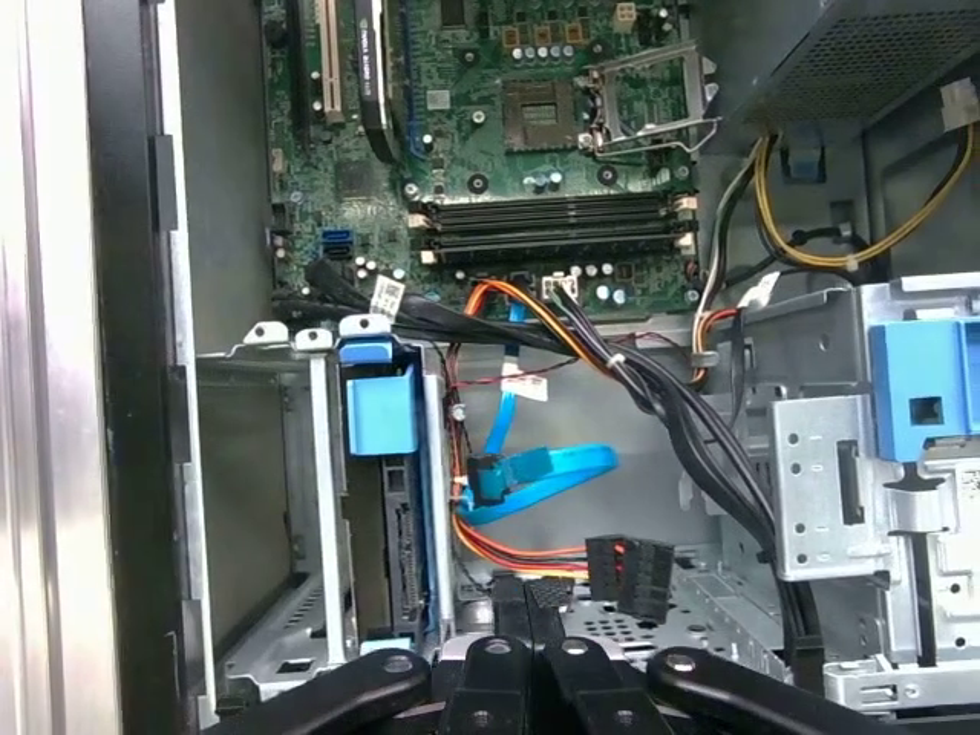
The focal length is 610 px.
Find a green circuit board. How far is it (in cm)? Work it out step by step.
Pixel: (484, 69)
Endpoints: (270, 159), (689, 159)
Size in pixels = 689 - 270 = 419 px
Actual size ≈ 24.2 cm
Distance = focal length * actual size / size in pixels = 610 * 24.2 / 419 = 35.2 cm
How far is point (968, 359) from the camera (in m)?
0.201
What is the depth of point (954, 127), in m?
0.280
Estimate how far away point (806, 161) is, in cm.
36.1
